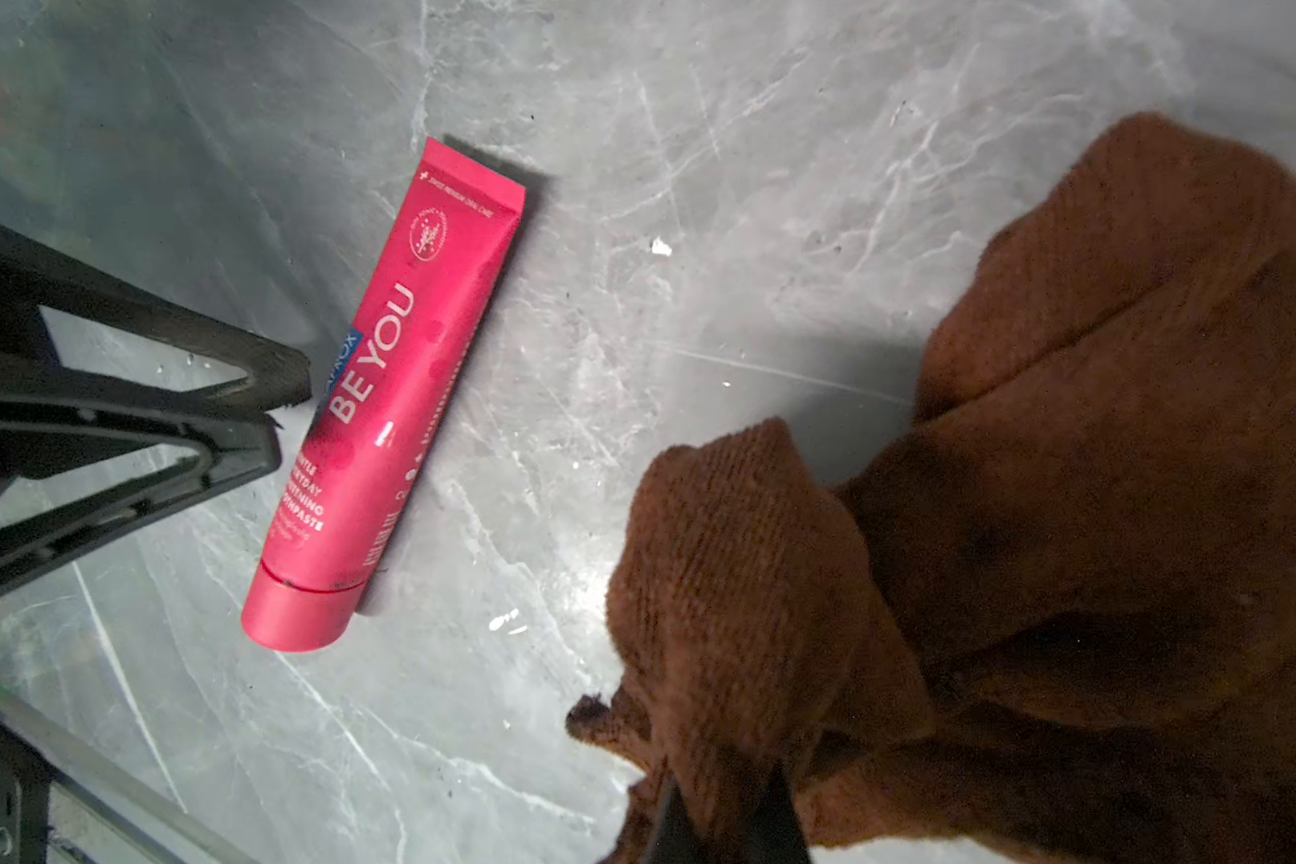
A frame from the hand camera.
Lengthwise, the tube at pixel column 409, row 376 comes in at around 152 mm.
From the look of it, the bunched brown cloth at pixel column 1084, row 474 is 102 mm from the camera.
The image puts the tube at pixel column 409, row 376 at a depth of 150 mm.
